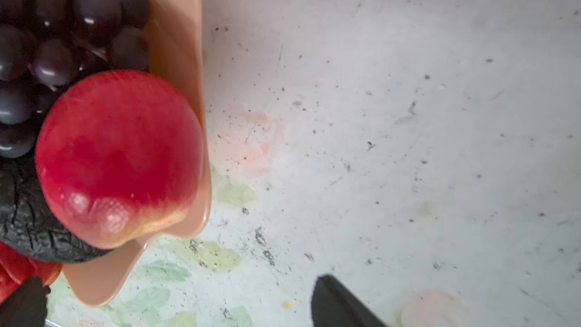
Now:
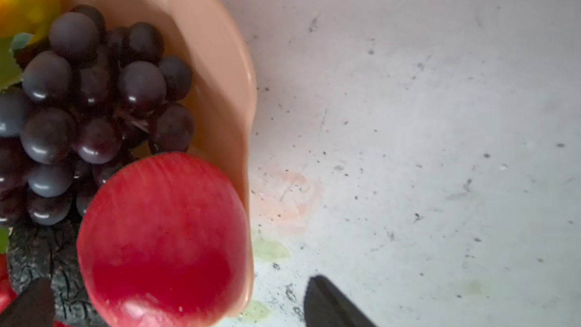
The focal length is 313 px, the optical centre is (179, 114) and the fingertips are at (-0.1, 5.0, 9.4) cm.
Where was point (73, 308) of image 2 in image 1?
[39, 237]
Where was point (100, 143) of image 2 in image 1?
[56, 64]
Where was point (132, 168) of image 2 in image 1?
[87, 78]
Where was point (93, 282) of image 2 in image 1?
[48, 180]
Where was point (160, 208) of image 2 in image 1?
[111, 105]
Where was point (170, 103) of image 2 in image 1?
[126, 26]
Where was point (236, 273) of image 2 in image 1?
[188, 167]
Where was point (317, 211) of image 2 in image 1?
[280, 150]
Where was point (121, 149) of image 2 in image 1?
[79, 74]
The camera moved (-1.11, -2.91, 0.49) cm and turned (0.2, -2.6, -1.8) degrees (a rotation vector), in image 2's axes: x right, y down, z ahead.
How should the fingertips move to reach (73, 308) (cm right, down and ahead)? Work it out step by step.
Same point in image 1: (39, 237)
Lens distortion: small
Corrected for the turn = (39, 237) rotated by (-0.2, 2.6, 1.8) degrees = (52, 232)
Shift in y = 232 − 308 = -76 px
Pixels from centre = 232 − 114 = 118 px
Depth = (focal length × move down − pixels from centre × move ahead) / shift = (313 × (-2.91) − 118 × 0.49) / (-76) = (-910.83 − 57.82) / (-76) = -968.65 / (-76) = 12.7 cm
Right of the camera ≈ -4.3 cm
Down from the camera ≈ 7.3 cm
Offset = (right, down, depth) − fingertips = (-4.3, 7.3, 12.7) − (-0.1, 5.0, 9.4) = (-4.2, 2.3, 3.3) cm
Is that point where the fingertips would close? no
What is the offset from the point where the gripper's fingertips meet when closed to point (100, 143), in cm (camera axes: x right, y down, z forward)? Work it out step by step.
Same point in image 1: (56, 64)
Lens distortion: small
Corrected for the turn = (56, 64) rotated by (-0.2, 2.6, 1.8) degrees = (74, 62)
Shift in y = 62 − 143 = -81 px
Pixels from centre = 62 − 114 = -52 px
Depth = (focal length × move down − pixels from centre × move ahead) / shift = (313 × (-2.91) − (-52) × 0.49) / (-81) = (-910.83 − (-25.48)) / (-81) = -885.35 / (-81) = 10.9 cm
Right of the camera = (x − centre x) × depth / focal length = (100 − 179) × 10.9 / 313 = -2.8 cm
Down from the camera = (y − centre y) × depth / focal length = (143 − 114) × 10.9 / 313 = 1.0 cm
Offset = (right, down, depth) − fingertips = (-2.8, 1.0, 10.9) − (-0.1, 5.0, 9.4) = (-2.7, -4.0, 1.5) cm
Is that point where the fingertips would close? no
